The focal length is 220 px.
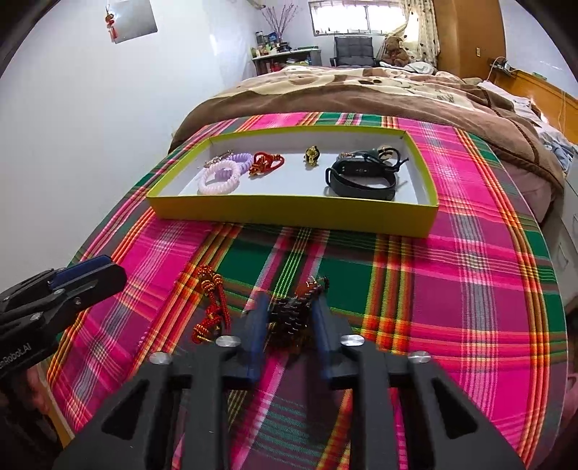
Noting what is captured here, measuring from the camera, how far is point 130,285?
173 mm

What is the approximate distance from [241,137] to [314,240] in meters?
0.21

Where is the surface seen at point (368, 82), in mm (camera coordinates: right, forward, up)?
(373, 777, 737)

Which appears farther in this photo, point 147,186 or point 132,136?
point 132,136

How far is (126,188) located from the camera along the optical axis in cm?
116.0

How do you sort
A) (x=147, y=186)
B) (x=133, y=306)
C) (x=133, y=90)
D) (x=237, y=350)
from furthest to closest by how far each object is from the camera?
(x=133, y=90), (x=147, y=186), (x=133, y=306), (x=237, y=350)

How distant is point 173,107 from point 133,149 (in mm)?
480

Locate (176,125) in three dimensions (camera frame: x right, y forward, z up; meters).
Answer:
(-0.860, 1.403, 0.907)

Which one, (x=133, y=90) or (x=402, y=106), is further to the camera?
(x=133, y=90)

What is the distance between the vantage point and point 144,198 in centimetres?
28.1

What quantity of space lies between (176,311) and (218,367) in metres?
0.10

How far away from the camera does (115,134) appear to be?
960 millimetres

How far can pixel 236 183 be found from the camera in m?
0.23

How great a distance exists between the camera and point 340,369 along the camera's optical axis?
0.07 metres

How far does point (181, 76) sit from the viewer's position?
4.124ft

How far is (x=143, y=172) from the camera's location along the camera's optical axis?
4.119ft

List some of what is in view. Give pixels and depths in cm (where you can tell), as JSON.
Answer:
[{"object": "dark brown beaded bracelet", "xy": [295, 311]}, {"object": "red knot bracelet", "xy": [265, 162]}, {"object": "red cord bracelet", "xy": [211, 307]}, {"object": "black watch band", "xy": [361, 179]}, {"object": "yellow-green tray", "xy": [292, 209], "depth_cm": 16.7}]

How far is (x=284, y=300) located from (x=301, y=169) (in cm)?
16.6
